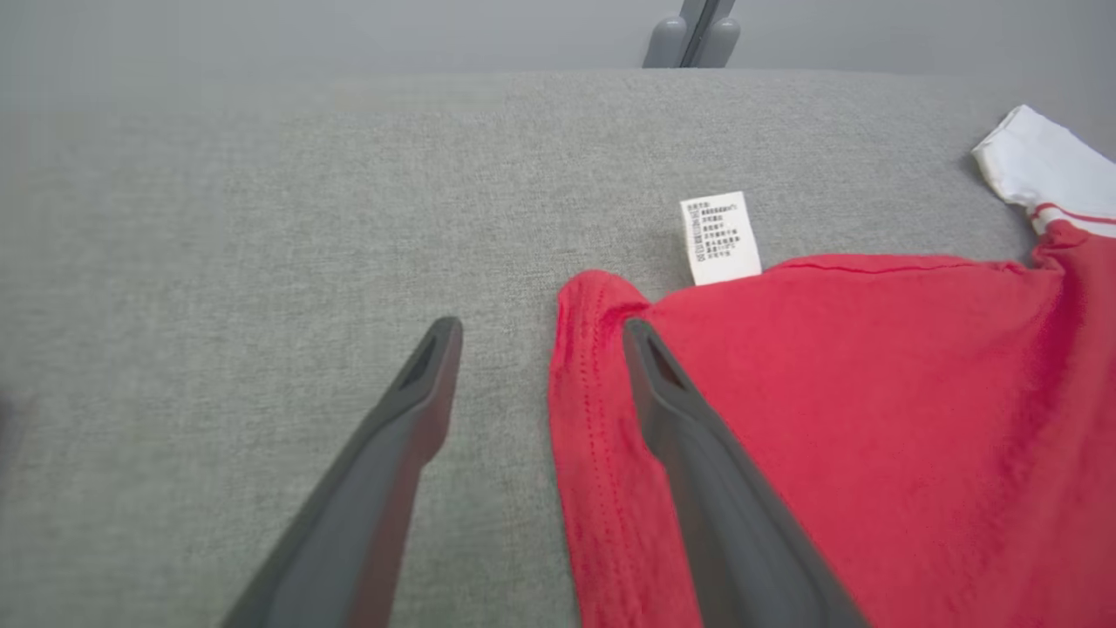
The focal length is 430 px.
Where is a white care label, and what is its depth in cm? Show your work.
Location: (722, 249)
Edge pixels: (711, 196), (728, 279)
Size in the image = sqrt((728 - 711)^2 + (279 - 196)^2) = 85 px
Real size: about 3.1 cm
Depth = focal length * real size / size in the image = 430 * 3.1 / 85 = 15.7 cm
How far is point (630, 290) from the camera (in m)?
0.160
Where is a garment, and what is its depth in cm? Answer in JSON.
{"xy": [904, 376], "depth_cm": 15.5}
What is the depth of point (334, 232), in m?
0.170
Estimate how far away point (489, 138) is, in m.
0.206
